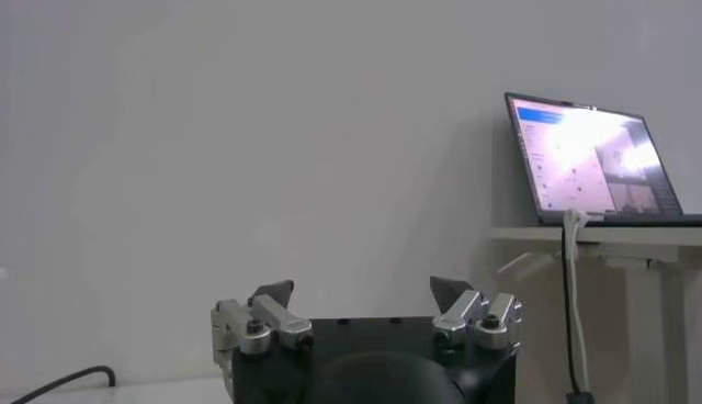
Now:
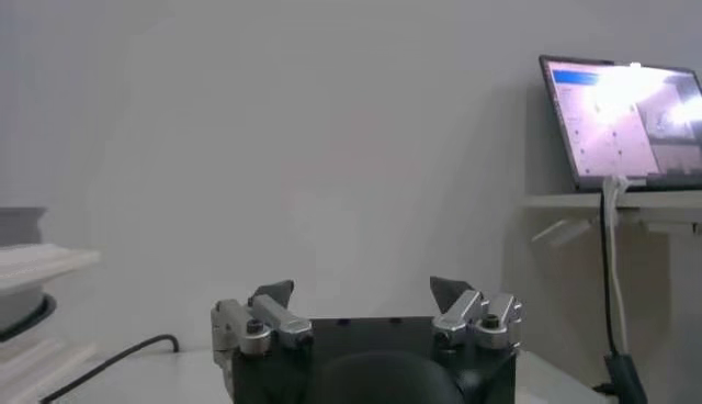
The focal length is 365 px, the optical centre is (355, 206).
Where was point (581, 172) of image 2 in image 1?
[544, 207]
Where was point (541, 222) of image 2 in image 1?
[505, 254]
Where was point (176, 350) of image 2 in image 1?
[111, 384]
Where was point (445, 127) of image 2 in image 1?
[414, 156]
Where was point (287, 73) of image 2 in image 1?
[256, 92]
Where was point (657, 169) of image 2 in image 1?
[613, 206]
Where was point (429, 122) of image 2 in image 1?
[398, 150]
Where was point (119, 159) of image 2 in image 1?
[64, 170]
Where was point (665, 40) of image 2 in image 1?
[617, 87]
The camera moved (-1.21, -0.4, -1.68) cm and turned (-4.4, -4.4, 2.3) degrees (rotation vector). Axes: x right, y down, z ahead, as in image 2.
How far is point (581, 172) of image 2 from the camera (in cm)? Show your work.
Same point in image 1: (544, 207)
Lens distortion: small
Without the rotation = (544, 207) rotated by (4.4, 4.4, -2.3) degrees = (581, 170)
Shift in y = 170 - 172 = -2 px, too small to triangulate
Depth ≈ 62.3 cm
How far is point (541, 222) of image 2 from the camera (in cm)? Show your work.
Same point in image 1: (505, 254)
Lens distortion: small
Without the rotation = (505, 254) rotated by (4.4, 4.4, -2.3) degrees = (539, 220)
Shift in x = 539 - 541 = -2 px, too small to triangulate
Depth ≈ 70.5 cm
